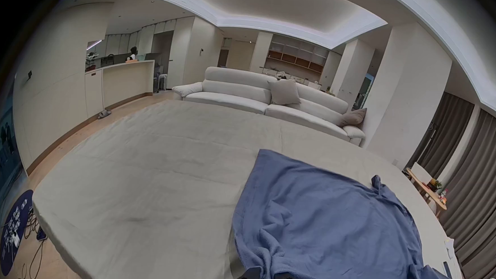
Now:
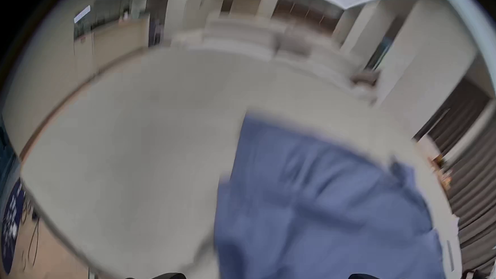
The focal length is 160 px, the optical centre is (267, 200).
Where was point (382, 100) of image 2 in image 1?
[370, 140]
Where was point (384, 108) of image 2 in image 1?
[372, 146]
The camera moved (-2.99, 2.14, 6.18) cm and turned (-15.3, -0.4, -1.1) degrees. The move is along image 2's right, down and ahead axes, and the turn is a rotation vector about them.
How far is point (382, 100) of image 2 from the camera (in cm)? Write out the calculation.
Match in image 1: (370, 140)
Lens distortion: too large to triangulate
Estimated depth: about 134.2 cm
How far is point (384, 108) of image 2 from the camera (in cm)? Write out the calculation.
Match in image 1: (372, 146)
Lens distortion: too large to triangulate
Estimated depth: about 140.5 cm
